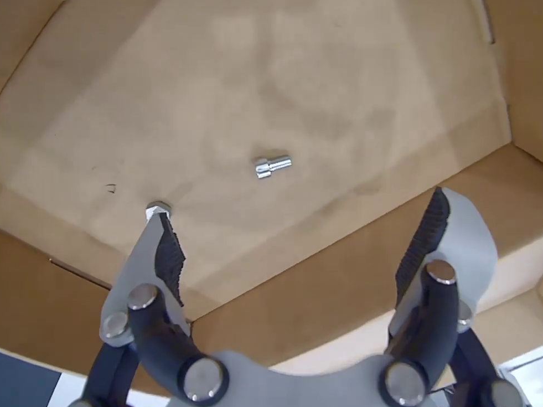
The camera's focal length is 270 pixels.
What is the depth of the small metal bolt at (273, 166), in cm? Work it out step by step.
Physical size ≈ 2.2 cm
Opposite edges: (255, 170), (291, 163)
Size in the image = sqrt((291 - 255)^2 + (170 - 163)^2) = 37 px
Distance from the camera = focal length * physical size / size in the image = 270 * 2.2 / 37 = 16.1 cm
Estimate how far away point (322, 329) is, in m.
0.183
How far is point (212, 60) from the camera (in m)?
0.124
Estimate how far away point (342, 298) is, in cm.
18.6
